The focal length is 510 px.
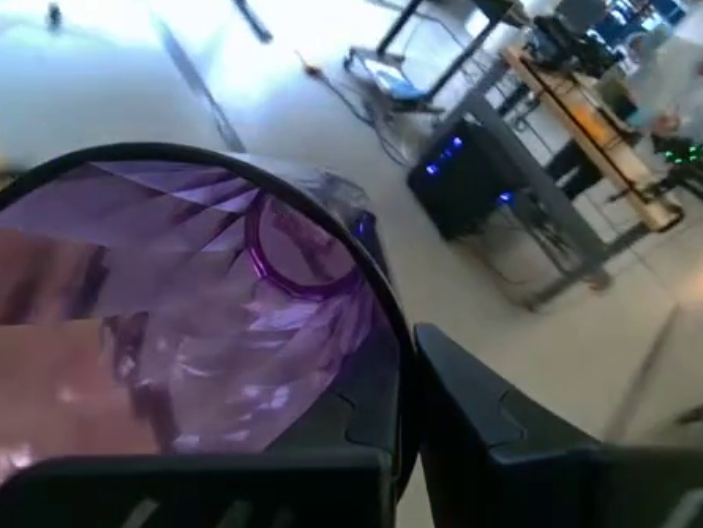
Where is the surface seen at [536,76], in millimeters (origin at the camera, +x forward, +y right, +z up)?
(2435, 896, 907)

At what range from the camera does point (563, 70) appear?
2.61 metres

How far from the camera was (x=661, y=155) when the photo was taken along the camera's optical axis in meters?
3.22

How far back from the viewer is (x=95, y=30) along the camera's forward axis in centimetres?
235.7

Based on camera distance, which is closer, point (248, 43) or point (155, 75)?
point (155, 75)

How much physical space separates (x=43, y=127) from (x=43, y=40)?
1.739ft

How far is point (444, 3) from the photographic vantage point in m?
4.28

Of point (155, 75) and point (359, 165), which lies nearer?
point (155, 75)

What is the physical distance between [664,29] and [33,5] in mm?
3669

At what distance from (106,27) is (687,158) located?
3464 millimetres

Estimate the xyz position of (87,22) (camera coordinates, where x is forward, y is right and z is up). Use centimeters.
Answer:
(235.7, -122.1, 111.5)

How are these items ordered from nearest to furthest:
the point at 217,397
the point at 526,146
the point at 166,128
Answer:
the point at 217,397
the point at 166,128
the point at 526,146

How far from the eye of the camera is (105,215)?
0.419 ft

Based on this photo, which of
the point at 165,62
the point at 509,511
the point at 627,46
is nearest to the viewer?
the point at 509,511

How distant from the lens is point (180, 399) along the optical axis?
0.14 m

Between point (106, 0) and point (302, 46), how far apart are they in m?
1.22

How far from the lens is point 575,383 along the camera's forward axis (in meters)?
2.76

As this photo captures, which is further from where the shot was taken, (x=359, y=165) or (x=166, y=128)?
(x=359, y=165)

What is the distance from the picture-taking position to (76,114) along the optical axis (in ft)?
6.58

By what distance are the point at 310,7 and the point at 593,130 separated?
2.37 m

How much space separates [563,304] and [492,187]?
3.257 feet

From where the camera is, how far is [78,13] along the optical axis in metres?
2.35

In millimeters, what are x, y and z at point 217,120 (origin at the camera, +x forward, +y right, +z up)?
(2454, -644, 687)
